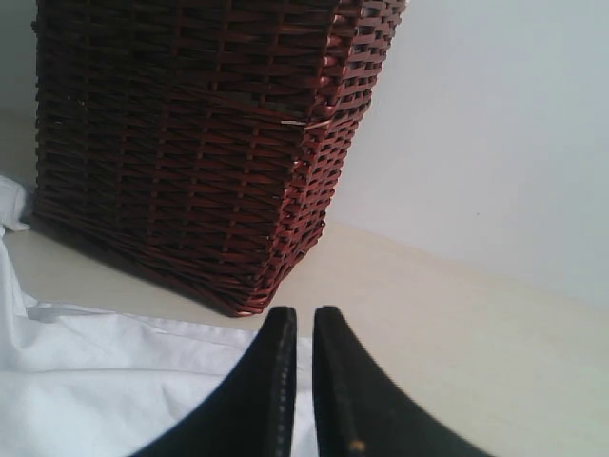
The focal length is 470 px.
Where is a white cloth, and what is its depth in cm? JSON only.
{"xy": [96, 381], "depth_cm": 33.9}
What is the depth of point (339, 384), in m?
0.081
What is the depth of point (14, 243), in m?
0.473
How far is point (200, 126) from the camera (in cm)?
39.6
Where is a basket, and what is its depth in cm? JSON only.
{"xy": [197, 119], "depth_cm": 39.4}
